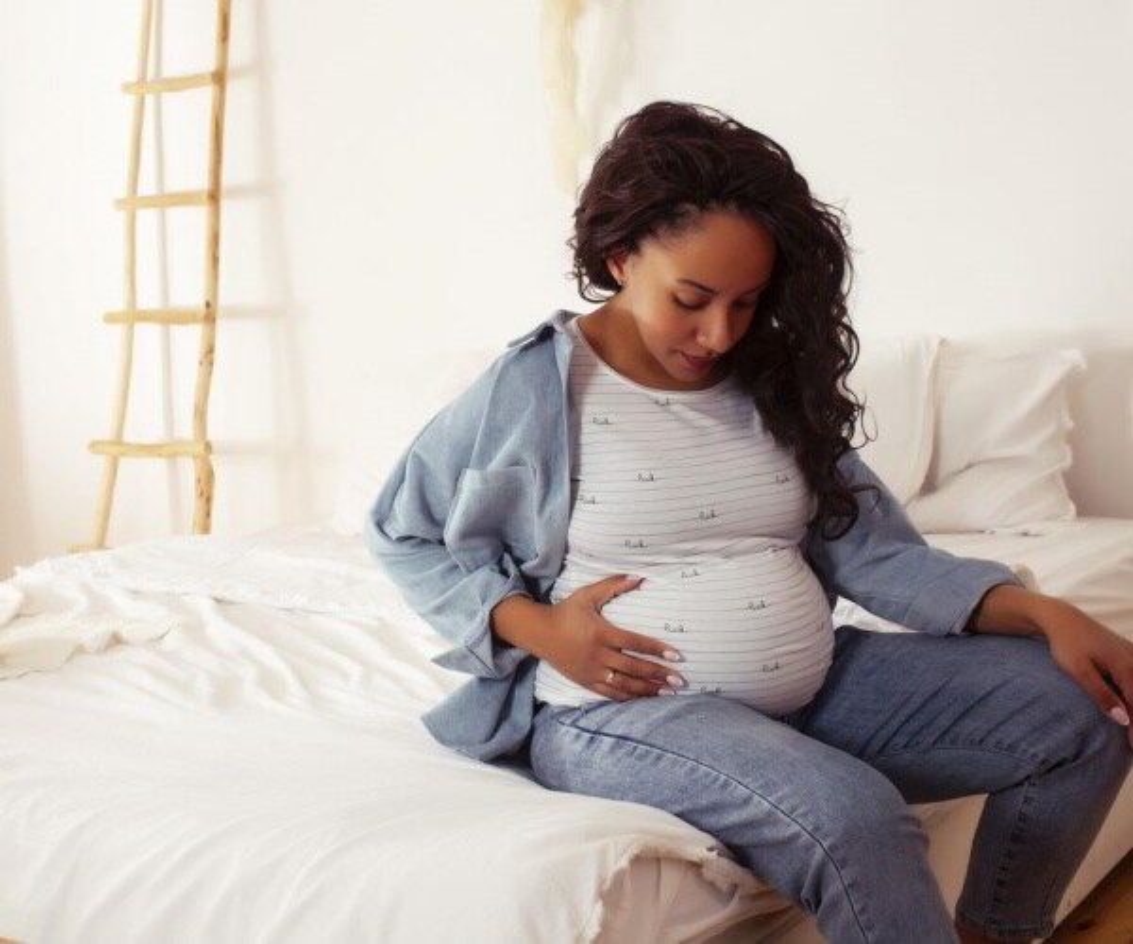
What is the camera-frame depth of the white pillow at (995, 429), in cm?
235.0
